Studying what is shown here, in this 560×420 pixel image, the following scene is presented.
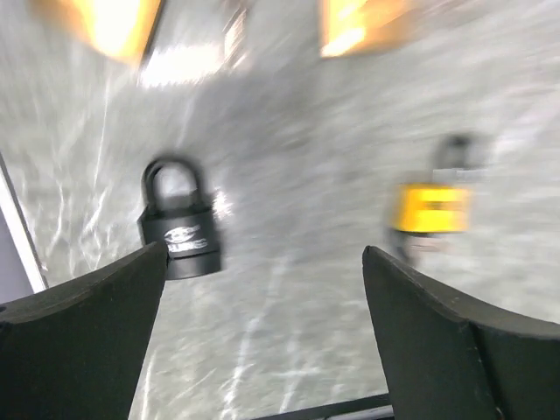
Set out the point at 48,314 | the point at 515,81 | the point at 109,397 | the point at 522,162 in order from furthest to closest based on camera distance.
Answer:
the point at 522,162
the point at 515,81
the point at 109,397
the point at 48,314

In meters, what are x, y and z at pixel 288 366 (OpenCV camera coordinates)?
(0.009, 0.149, 0.331)

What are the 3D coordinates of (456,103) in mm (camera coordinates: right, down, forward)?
(140, -85, 267)

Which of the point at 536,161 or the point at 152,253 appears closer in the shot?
the point at 152,253

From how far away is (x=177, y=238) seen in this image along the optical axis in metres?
0.24

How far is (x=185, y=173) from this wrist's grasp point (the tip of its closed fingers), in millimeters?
130

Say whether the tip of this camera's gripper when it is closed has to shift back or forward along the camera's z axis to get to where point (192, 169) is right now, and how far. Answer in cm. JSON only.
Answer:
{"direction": "forward", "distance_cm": 9.8}

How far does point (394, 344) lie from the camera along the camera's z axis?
0.356 feet

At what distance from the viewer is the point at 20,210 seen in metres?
0.24

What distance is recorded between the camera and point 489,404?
6.4cm

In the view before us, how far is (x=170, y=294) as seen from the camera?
285 mm

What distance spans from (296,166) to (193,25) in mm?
119

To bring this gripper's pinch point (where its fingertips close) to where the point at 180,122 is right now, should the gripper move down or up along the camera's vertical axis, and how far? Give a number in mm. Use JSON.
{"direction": "up", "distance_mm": 81}

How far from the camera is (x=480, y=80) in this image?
26.4 centimetres

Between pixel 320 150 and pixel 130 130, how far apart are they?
13.8cm

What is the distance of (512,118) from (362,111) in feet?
0.43

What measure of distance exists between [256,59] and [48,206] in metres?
0.18

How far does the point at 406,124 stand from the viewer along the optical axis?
0.27 m

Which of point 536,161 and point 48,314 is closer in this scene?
point 48,314

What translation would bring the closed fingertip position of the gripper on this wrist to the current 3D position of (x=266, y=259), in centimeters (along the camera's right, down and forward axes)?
(-0.4, 2.2, 13.8)

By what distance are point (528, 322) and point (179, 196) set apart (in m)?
0.23

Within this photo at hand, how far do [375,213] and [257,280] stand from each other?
0.377ft

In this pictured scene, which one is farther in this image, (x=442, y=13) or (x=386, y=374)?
(x=442, y=13)

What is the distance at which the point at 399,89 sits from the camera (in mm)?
257

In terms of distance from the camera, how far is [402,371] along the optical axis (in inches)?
4.01

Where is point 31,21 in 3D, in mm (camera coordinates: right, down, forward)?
(-151, -117, 208)

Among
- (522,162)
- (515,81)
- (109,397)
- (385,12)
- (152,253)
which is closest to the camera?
(109,397)
